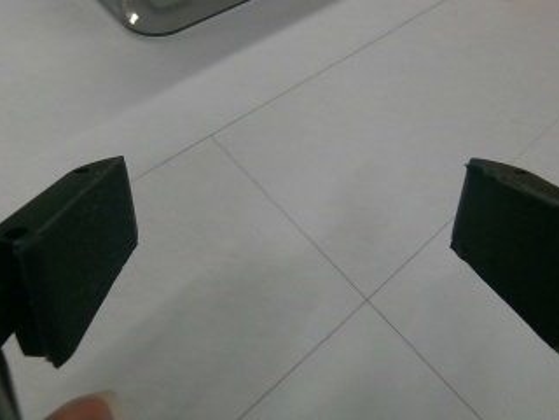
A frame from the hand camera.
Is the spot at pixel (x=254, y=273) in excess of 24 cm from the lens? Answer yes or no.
No
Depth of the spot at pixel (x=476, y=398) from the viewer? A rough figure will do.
12 cm
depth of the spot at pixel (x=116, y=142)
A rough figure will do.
16 cm
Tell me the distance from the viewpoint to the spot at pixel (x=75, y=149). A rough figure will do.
16 cm
